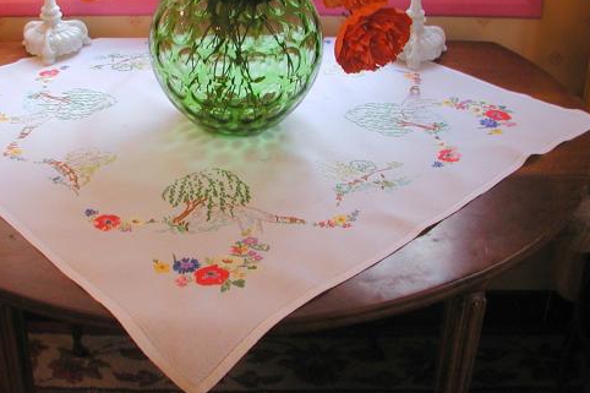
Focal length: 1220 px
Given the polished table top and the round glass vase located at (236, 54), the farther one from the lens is the round glass vase.
